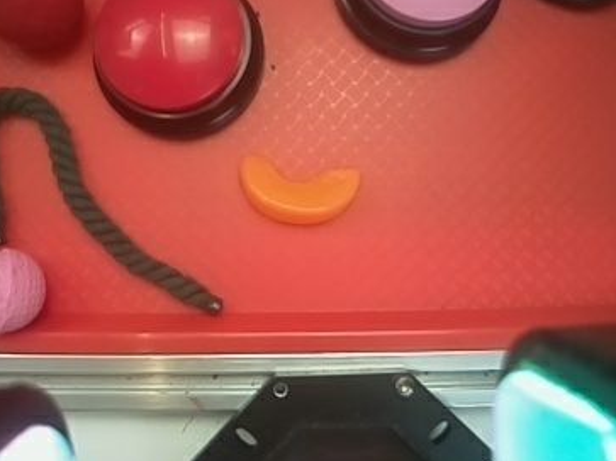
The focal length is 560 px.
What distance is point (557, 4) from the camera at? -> 300 millimeters
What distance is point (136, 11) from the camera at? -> 249 millimeters
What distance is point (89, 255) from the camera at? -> 289 millimeters
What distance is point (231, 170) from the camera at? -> 291 millimeters
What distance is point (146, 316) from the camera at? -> 289 millimeters
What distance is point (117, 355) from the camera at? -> 281 millimeters
